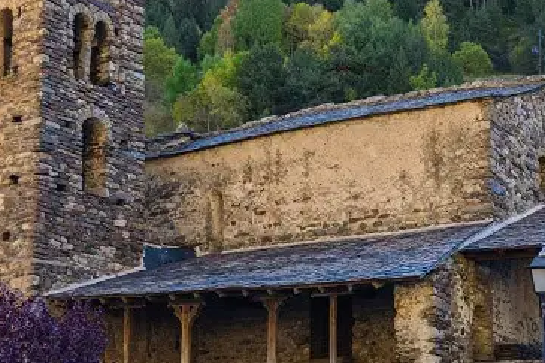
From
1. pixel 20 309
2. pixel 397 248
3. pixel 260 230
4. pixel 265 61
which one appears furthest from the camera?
pixel 265 61

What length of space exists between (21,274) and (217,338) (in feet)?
16.4

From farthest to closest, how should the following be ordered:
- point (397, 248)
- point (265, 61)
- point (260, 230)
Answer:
point (265, 61), point (260, 230), point (397, 248)

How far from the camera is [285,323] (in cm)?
2919

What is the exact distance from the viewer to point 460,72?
3070 inches

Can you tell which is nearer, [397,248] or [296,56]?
[397,248]

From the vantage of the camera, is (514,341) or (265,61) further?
(265,61)

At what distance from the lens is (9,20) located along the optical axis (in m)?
32.6

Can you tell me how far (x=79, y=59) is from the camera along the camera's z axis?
32504 mm

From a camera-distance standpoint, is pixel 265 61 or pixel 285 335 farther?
pixel 265 61

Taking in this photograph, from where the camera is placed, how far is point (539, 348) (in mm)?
27002

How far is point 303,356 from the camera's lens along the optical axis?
2874cm

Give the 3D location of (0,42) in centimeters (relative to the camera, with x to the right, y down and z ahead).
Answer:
(-716, -366, 3250)

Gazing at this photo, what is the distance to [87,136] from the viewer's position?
32.6 m

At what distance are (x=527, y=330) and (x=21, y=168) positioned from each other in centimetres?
1288

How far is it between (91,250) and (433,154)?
29.8 ft

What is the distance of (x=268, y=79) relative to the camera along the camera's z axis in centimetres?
6708

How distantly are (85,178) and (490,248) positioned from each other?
1201 centimetres

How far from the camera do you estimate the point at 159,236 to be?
3378 centimetres

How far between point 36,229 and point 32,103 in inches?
130

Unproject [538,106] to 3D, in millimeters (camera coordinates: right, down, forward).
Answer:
(6720, -1887, 30770)

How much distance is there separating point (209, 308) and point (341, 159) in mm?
4914

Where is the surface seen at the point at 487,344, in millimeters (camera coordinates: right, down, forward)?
(4580, 3468, 26040)
